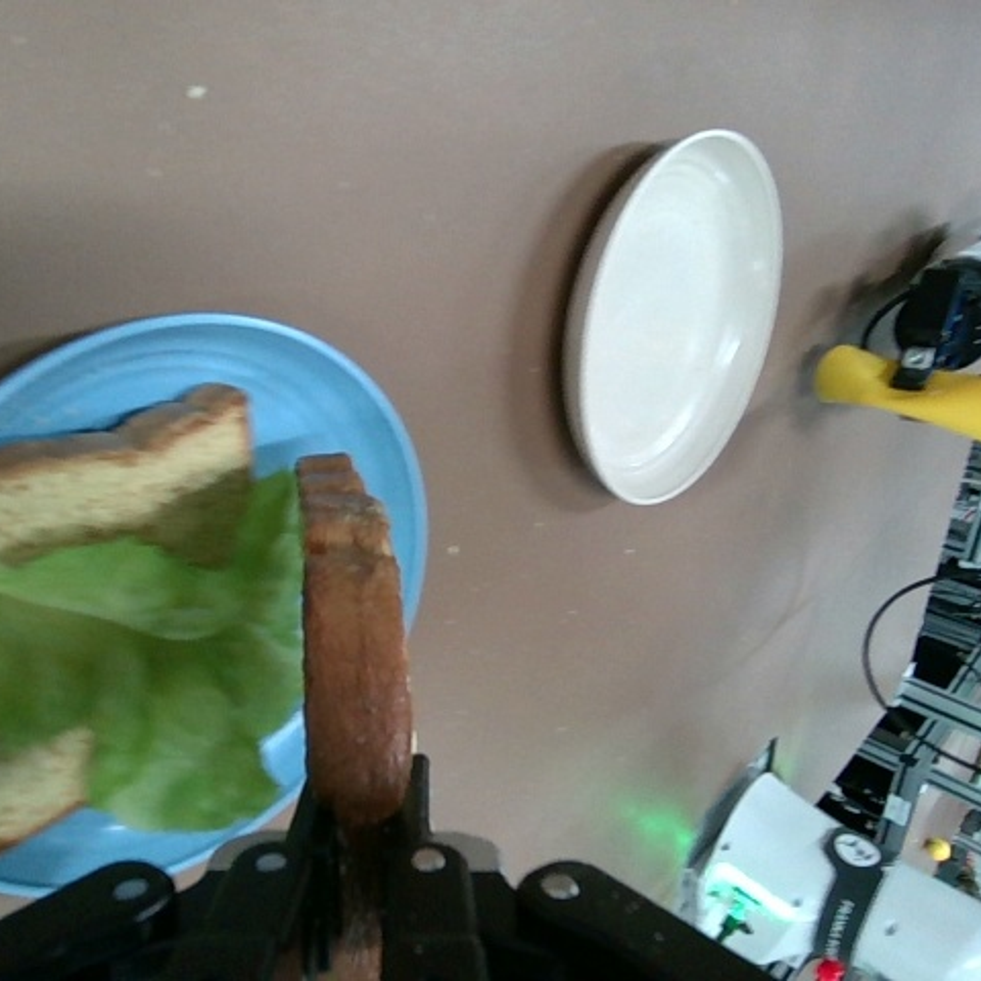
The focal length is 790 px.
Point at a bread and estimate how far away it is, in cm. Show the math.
Position in the image: (354, 665)
Opposite edges: (305, 643), (403, 639)
Span in the image = √((403 − 305)² + (643 − 639)²) = 98 px
Actual span ≈ 1.7 cm
Depth = focal length × actual span / span in the image = 790 × 1.7 / 98 = 13.7 cm
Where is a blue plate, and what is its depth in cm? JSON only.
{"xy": [317, 403], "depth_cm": 29.3}
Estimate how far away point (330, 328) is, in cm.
30.3
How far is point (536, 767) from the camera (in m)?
0.526
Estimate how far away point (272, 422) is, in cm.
28.6
